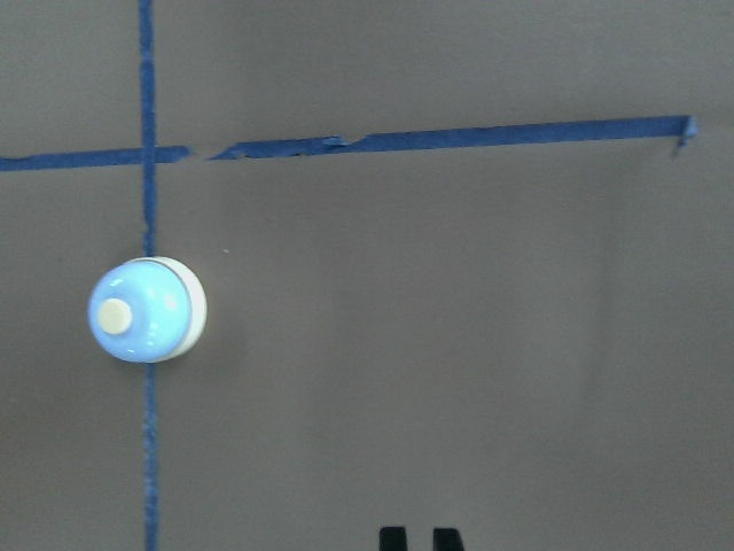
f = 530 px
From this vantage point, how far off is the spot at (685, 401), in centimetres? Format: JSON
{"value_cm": 27.2}
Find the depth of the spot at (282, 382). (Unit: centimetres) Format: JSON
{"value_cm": 31.7}
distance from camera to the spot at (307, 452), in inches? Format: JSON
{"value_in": 12.4}
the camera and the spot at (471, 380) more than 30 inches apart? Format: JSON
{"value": false}
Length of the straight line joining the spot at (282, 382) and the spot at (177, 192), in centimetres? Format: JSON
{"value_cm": 13.3}
